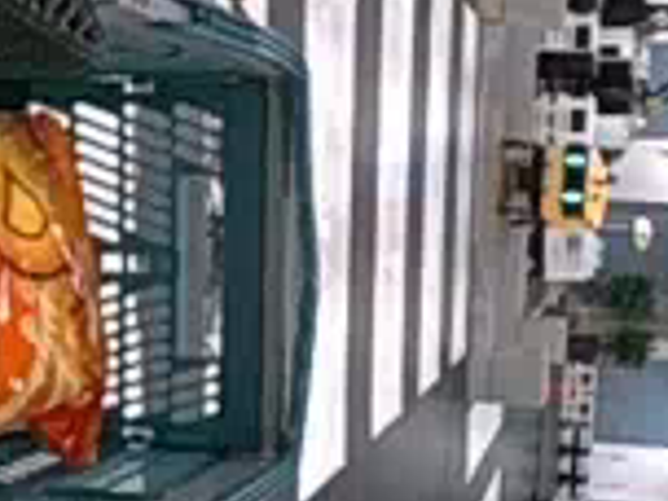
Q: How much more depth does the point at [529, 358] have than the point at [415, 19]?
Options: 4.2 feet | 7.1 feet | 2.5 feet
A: 7.1 feet
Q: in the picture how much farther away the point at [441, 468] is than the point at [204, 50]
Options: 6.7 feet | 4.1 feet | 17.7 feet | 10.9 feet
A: 17.7 feet
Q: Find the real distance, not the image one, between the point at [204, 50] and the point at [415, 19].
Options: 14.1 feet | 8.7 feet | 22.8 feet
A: 14.1 feet
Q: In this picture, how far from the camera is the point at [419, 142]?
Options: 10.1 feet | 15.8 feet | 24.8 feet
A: 15.8 feet
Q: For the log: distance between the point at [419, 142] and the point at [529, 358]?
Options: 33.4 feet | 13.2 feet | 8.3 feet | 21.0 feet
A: 8.3 feet
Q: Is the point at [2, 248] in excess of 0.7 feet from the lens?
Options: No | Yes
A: Yes
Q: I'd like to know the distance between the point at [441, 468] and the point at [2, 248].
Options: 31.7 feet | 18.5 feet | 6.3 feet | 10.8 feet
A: 18.5 feet
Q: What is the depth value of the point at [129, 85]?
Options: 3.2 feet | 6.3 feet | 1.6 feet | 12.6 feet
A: 1.6 feet
